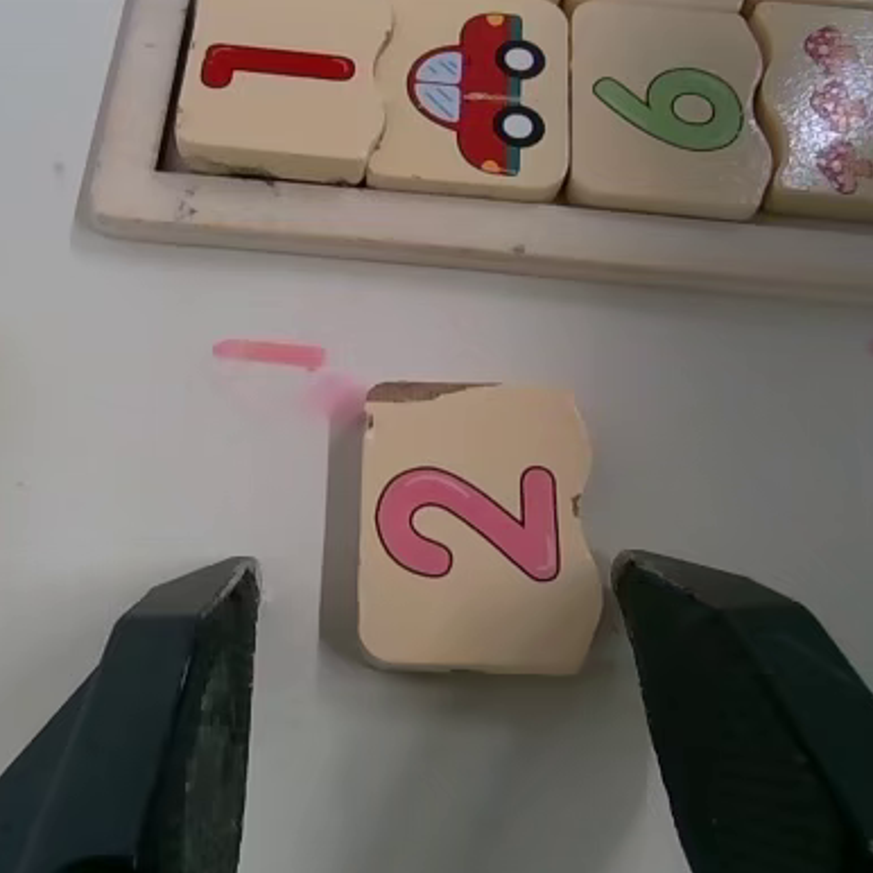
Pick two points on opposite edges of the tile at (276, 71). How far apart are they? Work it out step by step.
True size ≈ 2.6 cm
Opposite edges: (186, 62), (373, 81)
Apparent size = √((373 − 186)² + (81 − 62)²) = 188 px
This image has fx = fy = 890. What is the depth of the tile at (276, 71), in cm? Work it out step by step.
Distance from the camera = focal length × true size / apparent size = 890 × 2.6 / 188 = 12.3 cm
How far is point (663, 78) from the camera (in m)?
0.128
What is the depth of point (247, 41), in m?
0.126
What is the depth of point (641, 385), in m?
0.115
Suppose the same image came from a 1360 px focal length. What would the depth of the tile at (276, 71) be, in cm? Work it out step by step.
Distance from the camera = focal length × true size / apparent size = 1360 × 2.6 / 188 = 18.8 cm
